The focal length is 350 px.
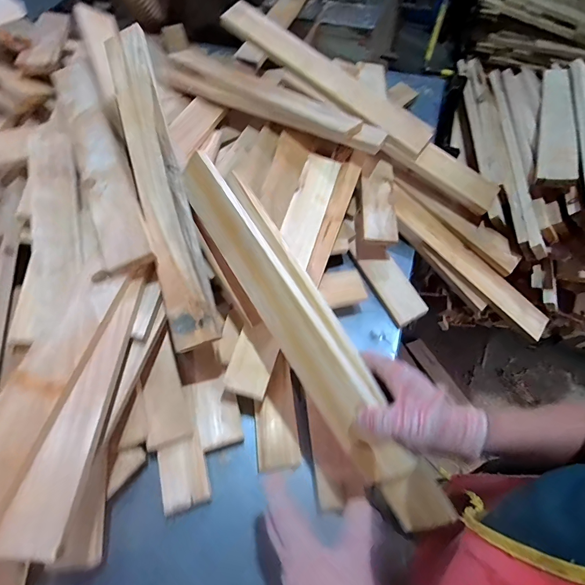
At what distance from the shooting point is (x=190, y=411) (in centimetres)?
56.7

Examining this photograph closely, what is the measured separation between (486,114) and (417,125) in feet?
0.864

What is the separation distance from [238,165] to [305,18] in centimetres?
68.3

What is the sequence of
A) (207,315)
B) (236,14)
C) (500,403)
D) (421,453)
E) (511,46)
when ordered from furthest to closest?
(511,46), (500,403), (236,14), (207,315), (421,453)

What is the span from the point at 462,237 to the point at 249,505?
67.0 cm

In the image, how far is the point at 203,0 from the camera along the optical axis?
154.7 centimetres

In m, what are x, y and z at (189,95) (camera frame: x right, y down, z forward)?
(-0.233, -0.448, 0.792)

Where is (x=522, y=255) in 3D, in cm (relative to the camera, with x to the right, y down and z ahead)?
(49.6, -8.0, 75.0)

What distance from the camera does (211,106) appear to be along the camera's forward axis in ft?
2.535

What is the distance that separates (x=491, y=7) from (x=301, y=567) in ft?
6.879

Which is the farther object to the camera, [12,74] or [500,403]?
[500,403]

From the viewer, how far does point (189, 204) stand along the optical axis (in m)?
0.554

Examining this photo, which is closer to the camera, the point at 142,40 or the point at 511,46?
the point at 142,40

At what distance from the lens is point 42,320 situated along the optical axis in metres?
0.526

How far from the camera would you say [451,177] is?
771mm

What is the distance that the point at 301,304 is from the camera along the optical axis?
447 millimetres

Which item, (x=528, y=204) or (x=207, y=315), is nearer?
(x=207, y=315)

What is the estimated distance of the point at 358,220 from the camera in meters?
0.792

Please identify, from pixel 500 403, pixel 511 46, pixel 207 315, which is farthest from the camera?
pixel 511 46

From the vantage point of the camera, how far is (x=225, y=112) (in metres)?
0.770

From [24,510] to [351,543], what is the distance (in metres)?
0.336

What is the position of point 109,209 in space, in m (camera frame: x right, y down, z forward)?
(-0.278, -0.126, 0.528)

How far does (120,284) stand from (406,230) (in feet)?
1.900
